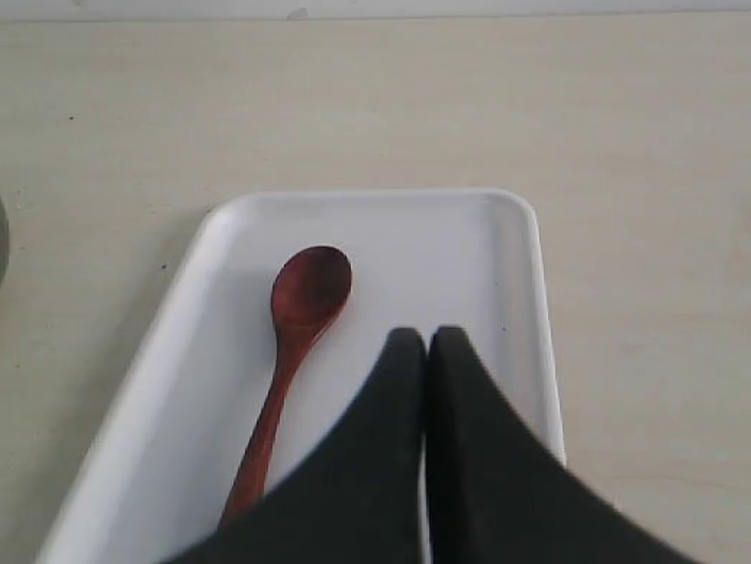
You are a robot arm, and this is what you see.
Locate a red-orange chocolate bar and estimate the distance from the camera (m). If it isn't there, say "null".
null
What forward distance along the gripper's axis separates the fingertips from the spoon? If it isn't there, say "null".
Approximately 0.190 m
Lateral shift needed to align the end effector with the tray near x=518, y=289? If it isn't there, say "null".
0.047 m to the right
